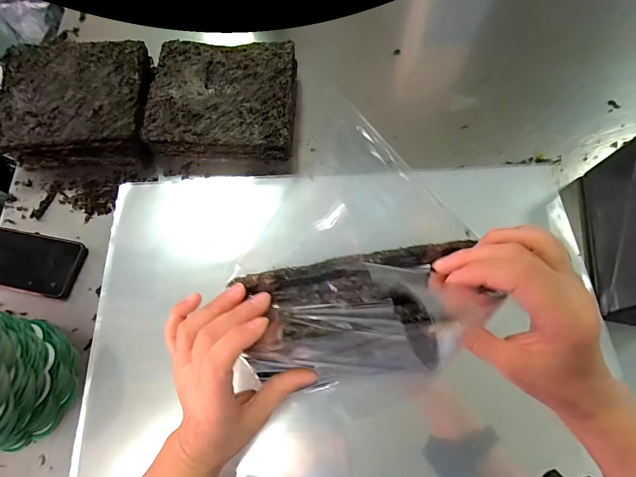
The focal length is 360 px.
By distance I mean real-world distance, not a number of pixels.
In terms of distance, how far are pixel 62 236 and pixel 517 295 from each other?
538 mm

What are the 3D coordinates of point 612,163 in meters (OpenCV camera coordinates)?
(0.362, -0.093, 0.480)

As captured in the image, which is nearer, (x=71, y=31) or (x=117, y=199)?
(x=117, y=199)

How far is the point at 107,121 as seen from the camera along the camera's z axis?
468 mm

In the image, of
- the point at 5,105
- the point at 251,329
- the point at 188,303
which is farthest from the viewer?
the point at 5,105

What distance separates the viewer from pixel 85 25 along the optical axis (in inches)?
24.32

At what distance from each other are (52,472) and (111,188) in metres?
0.350

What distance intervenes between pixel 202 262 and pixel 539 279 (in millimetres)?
395

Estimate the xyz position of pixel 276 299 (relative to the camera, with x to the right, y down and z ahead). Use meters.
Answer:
(-0.033, 0.046, 0.272)

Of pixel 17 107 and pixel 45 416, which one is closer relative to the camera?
pixel 45 416

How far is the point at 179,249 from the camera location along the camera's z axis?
486 millimetres

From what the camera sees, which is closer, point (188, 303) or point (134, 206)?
point (188, 303)

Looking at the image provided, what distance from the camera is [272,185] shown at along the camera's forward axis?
19.84 inches

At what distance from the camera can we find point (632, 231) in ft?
1.424

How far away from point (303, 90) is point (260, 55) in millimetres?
85

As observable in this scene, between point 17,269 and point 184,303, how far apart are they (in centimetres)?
32.8

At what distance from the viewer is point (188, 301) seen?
0.272m

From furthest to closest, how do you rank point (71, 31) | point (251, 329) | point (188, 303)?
1. point (71, 31)
2. point (188, 303)
3. point (251, 329)

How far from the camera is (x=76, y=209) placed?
1.581ft

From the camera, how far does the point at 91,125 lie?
1.519 ft

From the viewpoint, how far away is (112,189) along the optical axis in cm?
49.6

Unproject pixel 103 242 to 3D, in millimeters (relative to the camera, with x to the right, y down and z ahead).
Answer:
(-293, 5, 467)

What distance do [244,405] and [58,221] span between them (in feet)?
1.333
